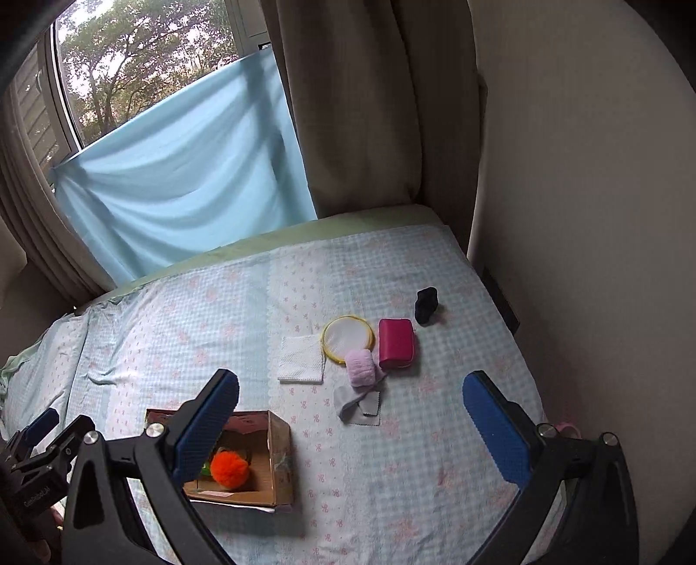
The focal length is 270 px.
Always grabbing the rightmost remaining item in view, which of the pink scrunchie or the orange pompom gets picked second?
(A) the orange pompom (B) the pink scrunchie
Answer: A
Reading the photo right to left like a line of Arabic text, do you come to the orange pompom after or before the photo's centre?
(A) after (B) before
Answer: A
